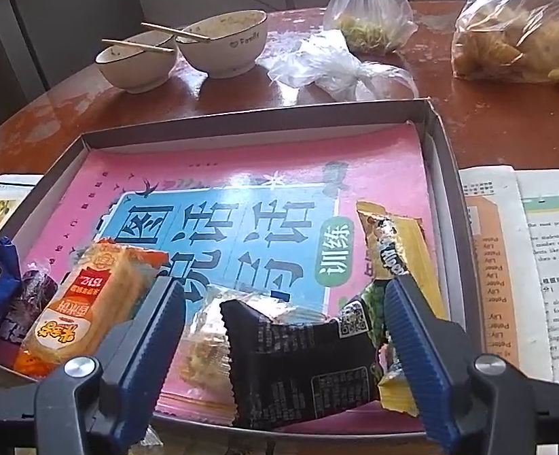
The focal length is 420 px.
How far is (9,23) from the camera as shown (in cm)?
72.2

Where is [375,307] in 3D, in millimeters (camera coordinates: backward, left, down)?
(-161, -38, 32)

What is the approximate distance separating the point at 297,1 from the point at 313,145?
1077 millimetres

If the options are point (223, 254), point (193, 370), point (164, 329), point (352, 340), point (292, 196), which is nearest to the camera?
point (164, 329)

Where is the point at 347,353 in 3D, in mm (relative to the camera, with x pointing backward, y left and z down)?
(-146, -24, 46)

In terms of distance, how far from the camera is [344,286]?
213 mm

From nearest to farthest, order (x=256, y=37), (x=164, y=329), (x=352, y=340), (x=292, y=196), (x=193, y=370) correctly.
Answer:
(x=164, y=329), (x=352, y=340), (x=193, y=370), (x=292, y=196), (x=256, y=37)

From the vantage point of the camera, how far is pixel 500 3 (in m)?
0.320

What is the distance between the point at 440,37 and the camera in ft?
1.492

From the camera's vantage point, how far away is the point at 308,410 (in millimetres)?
144

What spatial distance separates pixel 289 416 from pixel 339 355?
30mm

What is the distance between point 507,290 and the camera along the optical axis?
0.195 m

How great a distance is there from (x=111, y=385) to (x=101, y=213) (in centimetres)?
25.3

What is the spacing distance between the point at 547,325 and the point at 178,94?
44.1 centimetres

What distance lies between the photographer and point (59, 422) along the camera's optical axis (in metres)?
0.063

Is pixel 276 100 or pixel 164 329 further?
pixel 276 100

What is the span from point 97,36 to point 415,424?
1.231 meters

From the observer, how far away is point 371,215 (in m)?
0.209

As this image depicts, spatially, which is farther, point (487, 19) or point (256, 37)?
point (256, 37)

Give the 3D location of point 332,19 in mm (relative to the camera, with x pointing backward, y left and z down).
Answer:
(-453, -63, -247)

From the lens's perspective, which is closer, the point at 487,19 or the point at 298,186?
the point at 298,186

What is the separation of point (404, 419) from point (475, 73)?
340 millimetres

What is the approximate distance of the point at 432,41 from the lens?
44.9 centimetres
